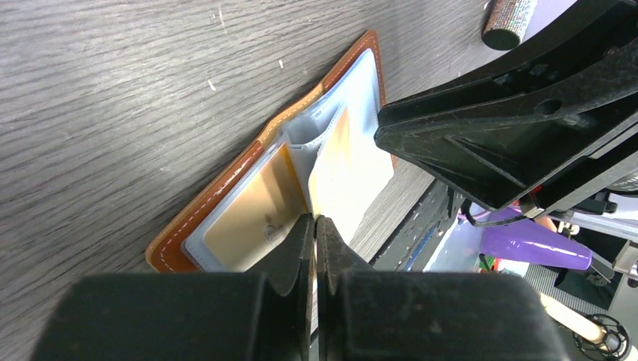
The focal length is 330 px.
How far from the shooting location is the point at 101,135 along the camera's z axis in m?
0.089

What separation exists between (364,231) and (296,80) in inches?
5.33

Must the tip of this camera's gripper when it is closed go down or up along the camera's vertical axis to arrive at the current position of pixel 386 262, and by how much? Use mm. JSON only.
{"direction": "down", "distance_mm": 55}

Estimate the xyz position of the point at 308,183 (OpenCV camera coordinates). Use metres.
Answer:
(-0.005, 0.001, 0.147)

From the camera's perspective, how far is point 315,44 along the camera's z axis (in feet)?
0.486

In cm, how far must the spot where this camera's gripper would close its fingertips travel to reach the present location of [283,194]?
1.8

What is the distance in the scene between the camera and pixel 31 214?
8.1 cm

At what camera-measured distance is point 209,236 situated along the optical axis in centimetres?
12.2

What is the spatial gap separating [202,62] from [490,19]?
349 mm

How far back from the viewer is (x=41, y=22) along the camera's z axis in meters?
0.074

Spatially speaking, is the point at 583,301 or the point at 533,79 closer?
the point at 533,79

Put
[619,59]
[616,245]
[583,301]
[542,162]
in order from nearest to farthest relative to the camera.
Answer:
[619,59], [542,162], [616,245], [583,301]

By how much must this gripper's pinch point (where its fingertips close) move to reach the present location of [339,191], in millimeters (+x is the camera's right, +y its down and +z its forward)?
(14, -13, 29)

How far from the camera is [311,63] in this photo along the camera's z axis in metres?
0.149

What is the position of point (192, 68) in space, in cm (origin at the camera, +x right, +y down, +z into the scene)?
(-4.1, -3.7, 10.5)

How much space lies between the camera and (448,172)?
0.184 m

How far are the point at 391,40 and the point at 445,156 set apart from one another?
0.266 ft

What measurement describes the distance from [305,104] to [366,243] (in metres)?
0.137

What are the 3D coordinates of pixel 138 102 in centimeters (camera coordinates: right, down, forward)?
(-5.3, -2.3, 9.5)

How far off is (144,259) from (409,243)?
27.4cm

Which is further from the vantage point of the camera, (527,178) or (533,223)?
(533,223)

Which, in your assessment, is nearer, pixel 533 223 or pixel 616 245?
pixel 533 223

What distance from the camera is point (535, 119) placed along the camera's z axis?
14.1 cm

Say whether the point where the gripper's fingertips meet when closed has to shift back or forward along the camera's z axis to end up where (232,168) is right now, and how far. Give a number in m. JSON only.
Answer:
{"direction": "back", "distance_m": 0.024}

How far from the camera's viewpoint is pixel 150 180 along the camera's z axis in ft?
0.340

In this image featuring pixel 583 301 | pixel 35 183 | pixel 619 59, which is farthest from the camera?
pixel 583 301

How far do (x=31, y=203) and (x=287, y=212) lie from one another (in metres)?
0.095
